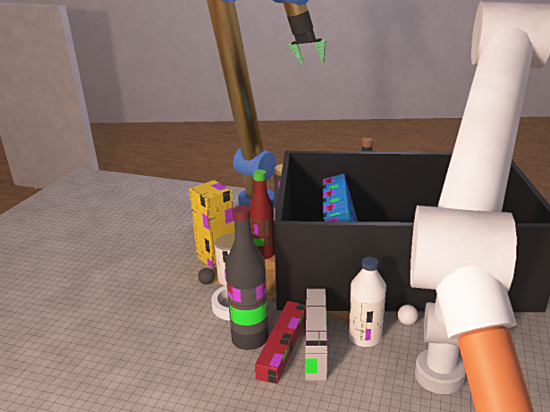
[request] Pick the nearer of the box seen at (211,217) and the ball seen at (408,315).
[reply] The ball
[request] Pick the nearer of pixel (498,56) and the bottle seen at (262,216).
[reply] Pixel (498,56)
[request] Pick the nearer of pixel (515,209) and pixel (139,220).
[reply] Pixel (515,209)
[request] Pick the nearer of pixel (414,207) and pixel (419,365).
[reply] Pixel (419,365)
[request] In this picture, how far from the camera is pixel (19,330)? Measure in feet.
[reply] Roughly 3.8 feet
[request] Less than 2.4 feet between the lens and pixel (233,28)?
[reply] No
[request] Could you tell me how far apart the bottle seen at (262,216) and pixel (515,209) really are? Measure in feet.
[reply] Roughly 2.1 feet
